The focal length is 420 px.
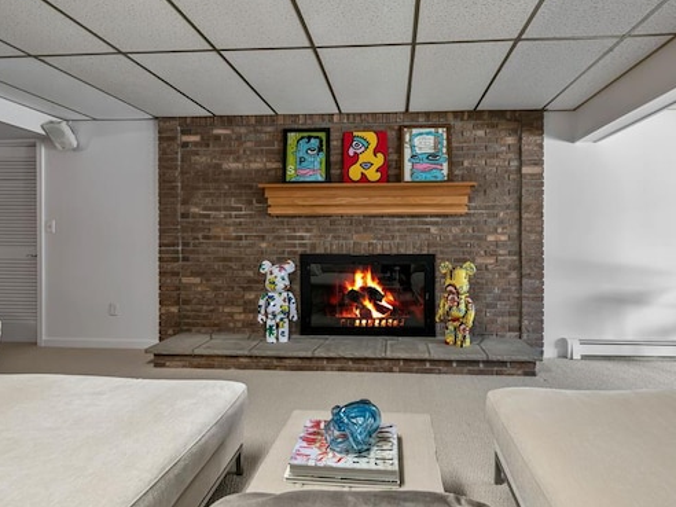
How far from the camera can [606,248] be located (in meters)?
3.70

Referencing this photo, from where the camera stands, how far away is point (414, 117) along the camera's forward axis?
3893 millimetres

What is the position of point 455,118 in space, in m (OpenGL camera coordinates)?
(1.10, 1.25, -3.86)

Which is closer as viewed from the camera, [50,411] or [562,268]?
[50,411]

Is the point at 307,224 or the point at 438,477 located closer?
the point at 438,477

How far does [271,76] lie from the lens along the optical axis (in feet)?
10.2

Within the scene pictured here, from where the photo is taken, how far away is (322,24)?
234 cm

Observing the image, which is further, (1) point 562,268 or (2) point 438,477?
(1) point 562,268

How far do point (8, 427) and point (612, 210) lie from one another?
432cm

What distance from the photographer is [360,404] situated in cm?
144

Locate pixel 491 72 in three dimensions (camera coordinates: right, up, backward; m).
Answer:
(1.09, 1.29, -2.93)

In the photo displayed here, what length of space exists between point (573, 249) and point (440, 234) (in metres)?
1.23

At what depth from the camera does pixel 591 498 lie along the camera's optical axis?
0.97 m

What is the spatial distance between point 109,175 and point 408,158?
2.95m

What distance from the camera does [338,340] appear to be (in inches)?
153

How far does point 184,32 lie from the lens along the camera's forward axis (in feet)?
8.18

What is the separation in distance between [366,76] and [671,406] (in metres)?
2.64

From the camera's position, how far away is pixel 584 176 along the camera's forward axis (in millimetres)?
3724

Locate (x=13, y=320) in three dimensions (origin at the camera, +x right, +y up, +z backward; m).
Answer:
(-3.36, -0.70, -4.65)

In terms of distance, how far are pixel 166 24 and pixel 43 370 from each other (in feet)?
9.69

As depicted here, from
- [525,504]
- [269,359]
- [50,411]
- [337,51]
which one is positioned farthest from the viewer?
[269,359]

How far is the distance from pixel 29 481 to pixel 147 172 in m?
3.64

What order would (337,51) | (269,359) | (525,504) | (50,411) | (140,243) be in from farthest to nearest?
(140,243) → (269,359) → (337,51) → (50,411) → (525,504)
